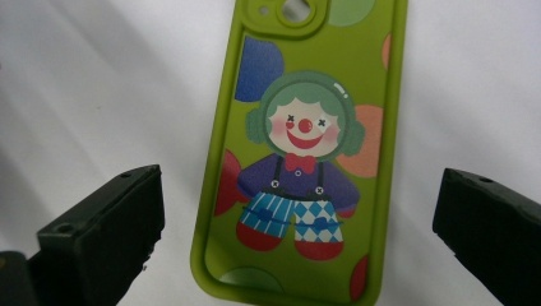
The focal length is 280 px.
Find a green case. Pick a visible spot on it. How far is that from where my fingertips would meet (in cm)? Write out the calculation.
Where the fingertips would meet: pixel (292, 169), depth ≈ 11.2 cm
Green case: pixel (287, 247), depth ≈ 10.8 cm
Forward = object depth - fingertip depth = 10.8 - 11.2 = -0.4 cm
Right of the fingertips ≈ -0.2 cm
Down from the fingertips ≈ 3.1 cm
Total distance = √(forward² + right² + down²) = √((-0.4)² + (-0.2)² + 3.1²) = 3.1 cm
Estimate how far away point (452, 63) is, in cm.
12.6
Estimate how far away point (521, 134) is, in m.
0.120
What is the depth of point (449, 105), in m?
0.123
